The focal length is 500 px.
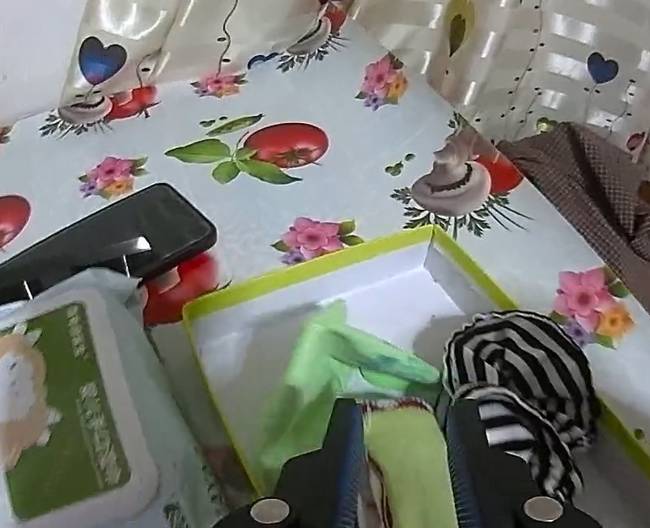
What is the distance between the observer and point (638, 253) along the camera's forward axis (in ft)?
1.652

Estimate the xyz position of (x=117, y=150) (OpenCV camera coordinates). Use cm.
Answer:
(-17.6, -9.5, 38.7)

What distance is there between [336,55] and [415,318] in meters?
0.294

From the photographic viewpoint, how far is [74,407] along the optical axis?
0.155 metres

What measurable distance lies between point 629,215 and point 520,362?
1.360ft

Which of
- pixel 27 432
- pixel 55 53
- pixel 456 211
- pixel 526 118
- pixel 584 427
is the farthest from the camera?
pixel 526 118

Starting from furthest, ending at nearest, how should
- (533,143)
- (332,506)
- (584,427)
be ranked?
1. (533,143)
2. (584,427)
3. (332,506)

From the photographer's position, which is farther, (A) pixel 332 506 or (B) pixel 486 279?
(B) pixel 486 279

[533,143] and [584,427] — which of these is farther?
[533,143]

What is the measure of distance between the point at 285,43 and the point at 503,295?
0.363 metres

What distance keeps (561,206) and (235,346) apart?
43.5 centimetres

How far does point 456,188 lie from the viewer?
344mm

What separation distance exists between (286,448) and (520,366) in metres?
0.113

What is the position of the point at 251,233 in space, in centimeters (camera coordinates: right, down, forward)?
(-4.8, -2.0, 32.2)

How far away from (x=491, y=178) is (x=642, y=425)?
0.632ft

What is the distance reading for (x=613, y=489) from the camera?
0.197 metres

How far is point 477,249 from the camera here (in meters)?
0.316

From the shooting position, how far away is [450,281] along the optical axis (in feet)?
0.930

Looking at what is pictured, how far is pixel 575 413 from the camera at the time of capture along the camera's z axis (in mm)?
200

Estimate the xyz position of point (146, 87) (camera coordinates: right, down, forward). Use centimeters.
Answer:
(-18.1, -17.4, 45.2)

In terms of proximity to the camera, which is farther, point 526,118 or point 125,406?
point 526,118

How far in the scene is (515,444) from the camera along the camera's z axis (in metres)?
0.175

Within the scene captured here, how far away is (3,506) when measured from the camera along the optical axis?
0.422ft
